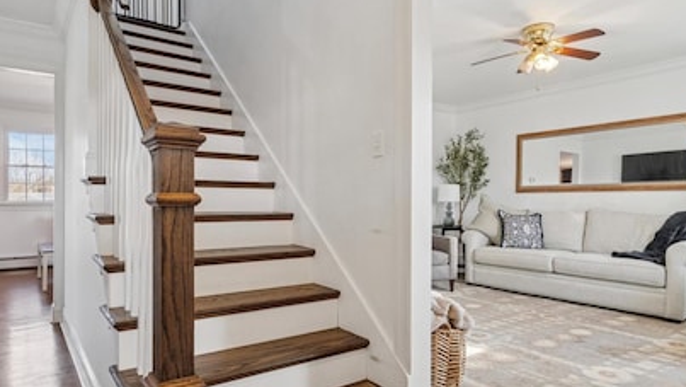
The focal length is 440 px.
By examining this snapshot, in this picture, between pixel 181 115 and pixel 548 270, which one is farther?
pixel 548 270

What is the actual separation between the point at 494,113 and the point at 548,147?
96cm

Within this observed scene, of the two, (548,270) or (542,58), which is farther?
(548,270)

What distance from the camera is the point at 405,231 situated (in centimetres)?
180

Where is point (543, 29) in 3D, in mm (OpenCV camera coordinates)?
(1653, -1346, 3714)

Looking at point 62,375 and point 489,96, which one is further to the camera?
point 489,96

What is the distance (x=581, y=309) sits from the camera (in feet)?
13.6

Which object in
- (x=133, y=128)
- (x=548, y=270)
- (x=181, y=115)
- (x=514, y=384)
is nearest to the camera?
(x=133, y=128)

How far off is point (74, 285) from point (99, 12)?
1623mm

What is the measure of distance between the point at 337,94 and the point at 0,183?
6.30m

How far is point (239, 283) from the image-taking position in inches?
81.9

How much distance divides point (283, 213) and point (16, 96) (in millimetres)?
5184

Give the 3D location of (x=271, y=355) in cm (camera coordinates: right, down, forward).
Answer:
(-29, 66, 174)

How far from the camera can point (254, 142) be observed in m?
3.01

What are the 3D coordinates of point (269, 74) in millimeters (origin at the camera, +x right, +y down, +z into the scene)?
(-486, -778, 2868)

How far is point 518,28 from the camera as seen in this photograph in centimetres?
390

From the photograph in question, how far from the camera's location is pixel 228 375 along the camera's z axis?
1.55 m

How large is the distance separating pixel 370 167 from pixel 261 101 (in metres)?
1.30

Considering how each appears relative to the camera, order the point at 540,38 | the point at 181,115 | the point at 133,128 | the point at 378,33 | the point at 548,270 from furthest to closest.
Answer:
the point at 548,270
the point at 540,38
the point at 181,115
the point at 378,33
the point at 133,128

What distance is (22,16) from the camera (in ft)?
10.7

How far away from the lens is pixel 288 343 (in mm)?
1889

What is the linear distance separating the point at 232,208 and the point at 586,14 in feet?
10.5

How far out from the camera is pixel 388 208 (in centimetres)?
189
